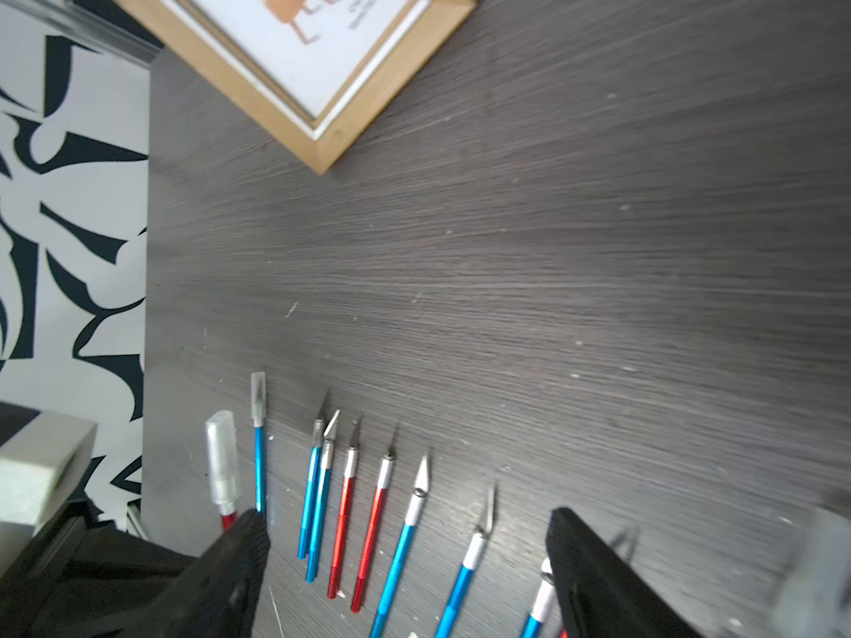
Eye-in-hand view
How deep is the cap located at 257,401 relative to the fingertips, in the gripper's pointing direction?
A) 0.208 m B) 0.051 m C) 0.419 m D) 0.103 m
A
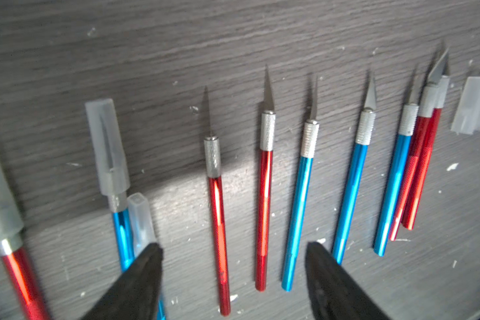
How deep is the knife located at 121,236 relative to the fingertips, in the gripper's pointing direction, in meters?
0.013 m
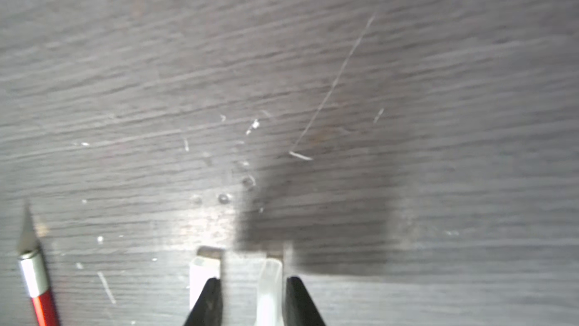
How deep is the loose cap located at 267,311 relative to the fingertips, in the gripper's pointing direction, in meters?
0.006 m
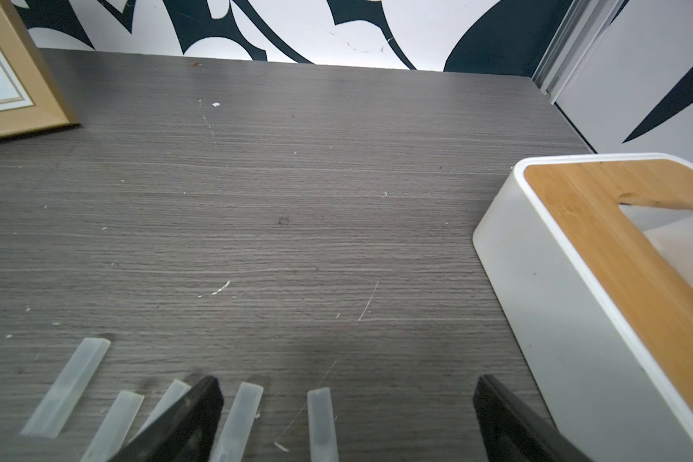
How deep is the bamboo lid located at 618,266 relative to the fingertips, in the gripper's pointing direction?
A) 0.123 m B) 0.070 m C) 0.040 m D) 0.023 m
C
